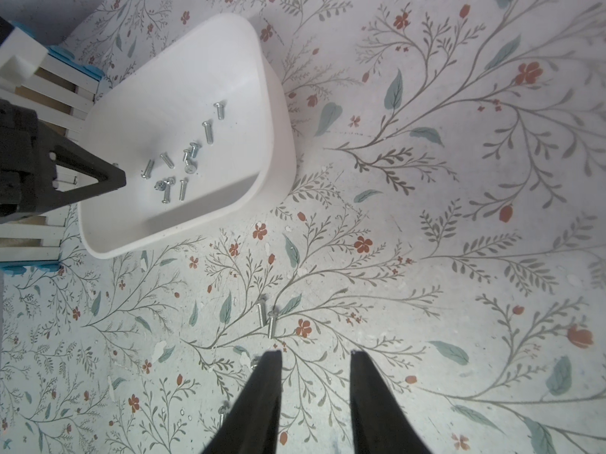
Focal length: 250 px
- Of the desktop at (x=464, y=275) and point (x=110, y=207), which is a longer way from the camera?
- point (x=110, y=207)
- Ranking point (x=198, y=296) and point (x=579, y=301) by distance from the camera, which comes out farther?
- point (x=198, y=296)
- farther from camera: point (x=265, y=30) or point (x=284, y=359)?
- point (x=265, y=30)
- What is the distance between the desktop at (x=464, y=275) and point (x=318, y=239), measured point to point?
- 4.6 in
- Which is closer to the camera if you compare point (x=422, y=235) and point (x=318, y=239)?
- point (x=422, y=235)
